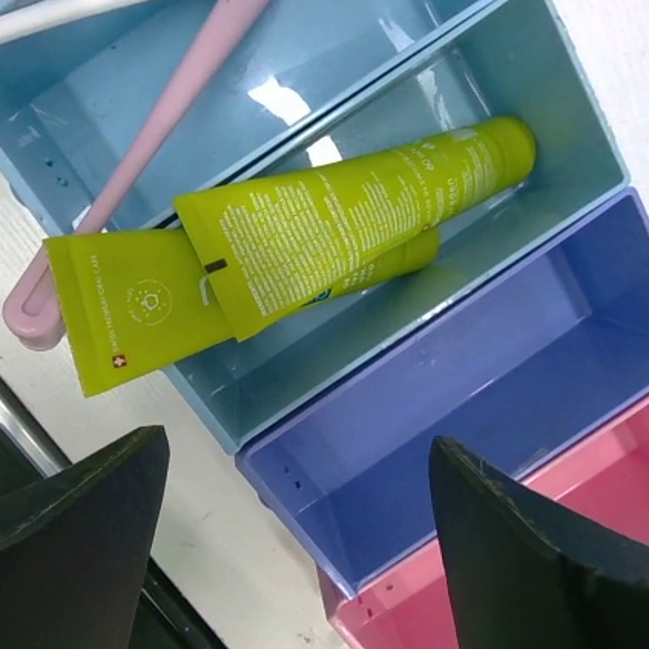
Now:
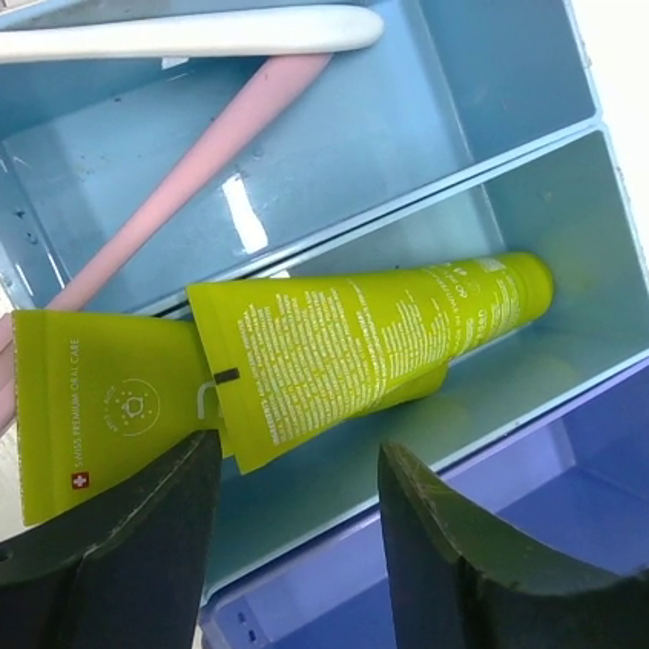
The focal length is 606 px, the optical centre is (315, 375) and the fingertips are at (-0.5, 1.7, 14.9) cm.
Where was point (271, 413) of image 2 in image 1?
[257, 291]
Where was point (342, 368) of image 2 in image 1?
[316, 247]
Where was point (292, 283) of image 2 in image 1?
[263, 181]
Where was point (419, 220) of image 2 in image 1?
[402, 100]
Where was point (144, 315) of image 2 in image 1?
[149, 227]
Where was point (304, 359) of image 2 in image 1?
[282, 244]
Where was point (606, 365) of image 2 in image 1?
[577, 208]
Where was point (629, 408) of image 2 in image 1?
[618, 250]
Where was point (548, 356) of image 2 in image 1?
[541, 212]
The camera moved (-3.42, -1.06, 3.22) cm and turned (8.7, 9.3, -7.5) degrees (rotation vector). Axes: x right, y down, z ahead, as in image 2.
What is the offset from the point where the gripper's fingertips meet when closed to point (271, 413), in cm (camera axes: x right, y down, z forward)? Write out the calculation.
Match in image 1: (257, 291)
Lens distortion: small
Without the rotation = (257, 291) rotated by (-8.7, -9.3, 7.5) degrees = (162, 369)
Shift in x = 162 - 271 = -109 px
Pixels from centre = 162 - 315 = -153 px
Depth = (focal length · move right - pixels from centre · move ahead) / shift = (606 · (-3.42) - (-153) · 3.22) / (-109) = (-2072.52 - (-492.66)) / (-109) = -1579.86 / (-109) = 14.5 cm
Right of the camera = (x - centre x) · depth / focal length = (271 - 315) · 14.5 / 606 = -1.1 cm
Down from the camera = (y - centre y) · depth / focal length = (413 - 375) · 14.5 / 606 = 0.9 cm
Offset = (right, down, depth) - fingertips = (-1.1, 0.9, 14.5) - (-0.5, 1.7, 14.9) = (-0.6, -0.8, -0.4) cm
Would the fingertips close on that exact spot? yes
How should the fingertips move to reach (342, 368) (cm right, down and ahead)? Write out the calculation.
Match in image 1: (316, 247)
Lens distortion: small
Without the rotation = (316, 247) rotated by (-8.7, -9.3, 7.5) degrees = (229, 335)
Shift in x = 229 - 342 = -113 px
Pixels from centre = 229 - 315 = -86 px
Depth = (focal length · move right - pixels from centre · move ahead) / shift = (606 · (-3.42) - (-86) · 3.22) / (-113) = (-2072.52 - (-276.92)) / (-113) = -1795.6 / (-113) = 15.9 cm
Right of the camera = (x - centre x) · depth / focal length = (342 - 315) · 15.9 / 606 = 0.7 cm
Down from the camera = (y - centre y) · depth / focal length = (368 - 375) · 15.9 / 606 = -0.2 cm
Offset = (right, down, depth) - fingertips = (0.7, -0.2, 15.9) - (-0.5, 1.7, 14.9) = (1.2, -1.9, 1.0) cm
Would the fingertips close on that exact spot? no
